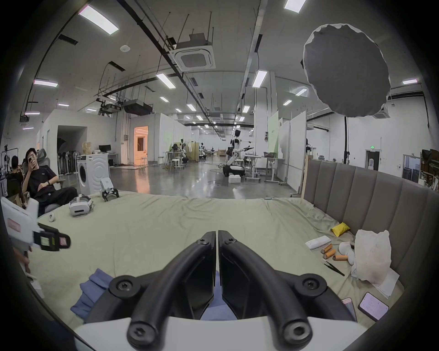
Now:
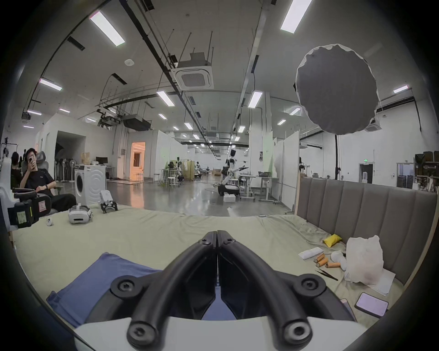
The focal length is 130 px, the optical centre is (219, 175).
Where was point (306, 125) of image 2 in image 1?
[312, 106]
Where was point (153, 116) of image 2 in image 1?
[154, 100]
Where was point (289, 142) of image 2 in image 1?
[295, 122]
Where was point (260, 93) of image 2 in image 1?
[265, 72]
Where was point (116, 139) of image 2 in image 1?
[118, 126]
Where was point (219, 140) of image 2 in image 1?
[224, 120]
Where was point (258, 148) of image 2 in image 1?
[264, 128]
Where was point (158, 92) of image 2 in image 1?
[158, 75]
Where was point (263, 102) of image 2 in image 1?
[268, 82]
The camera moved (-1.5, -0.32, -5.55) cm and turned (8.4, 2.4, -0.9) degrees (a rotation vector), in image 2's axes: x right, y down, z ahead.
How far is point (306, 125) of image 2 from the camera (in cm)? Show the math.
Same point in image 1: (312, 106)
Lens distortion: too large to triangulate
Depth by eye ≈ 675.9 cm
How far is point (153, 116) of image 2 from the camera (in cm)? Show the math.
Same point in image 1: (154, 100)
Lens distortion: too large to triangulate
Depth by eye ≈ 653.6 cm
